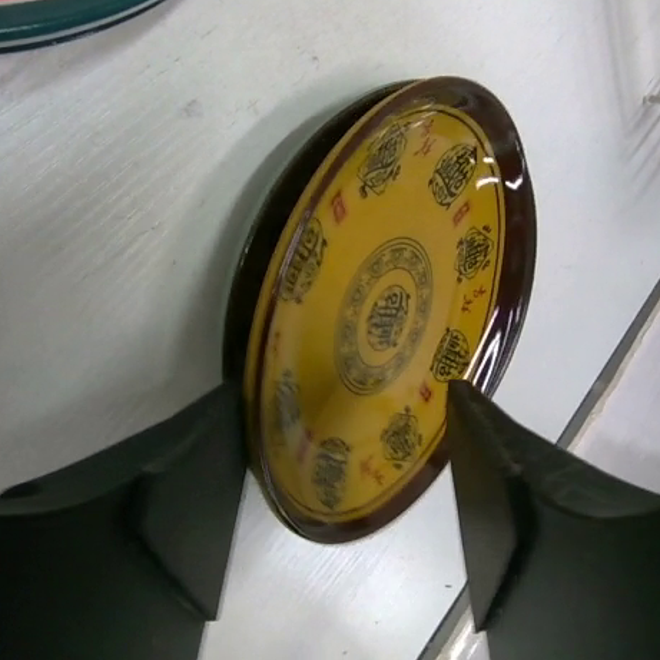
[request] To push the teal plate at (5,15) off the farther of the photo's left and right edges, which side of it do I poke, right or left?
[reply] left
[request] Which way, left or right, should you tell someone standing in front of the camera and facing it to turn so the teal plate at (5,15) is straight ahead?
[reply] right
